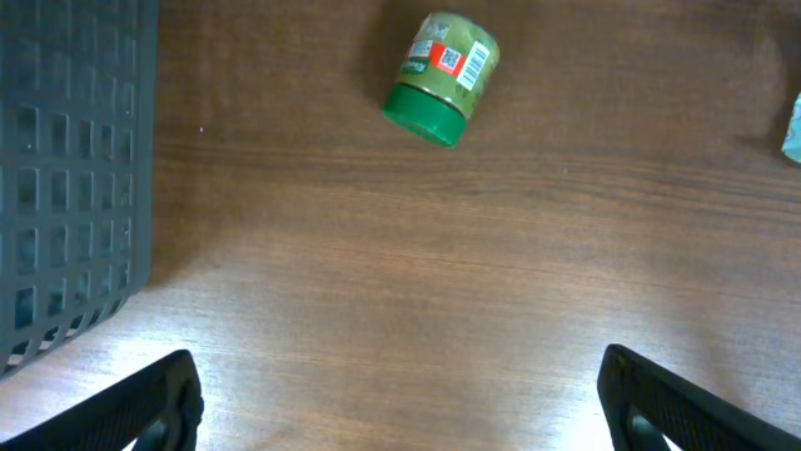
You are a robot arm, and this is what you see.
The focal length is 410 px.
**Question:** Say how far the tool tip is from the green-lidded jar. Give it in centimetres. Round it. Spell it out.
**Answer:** twenty-five centimetres

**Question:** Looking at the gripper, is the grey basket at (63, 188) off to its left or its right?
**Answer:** left

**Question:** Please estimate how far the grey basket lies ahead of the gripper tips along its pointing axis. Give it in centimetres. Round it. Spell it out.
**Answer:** eighteen centimetres

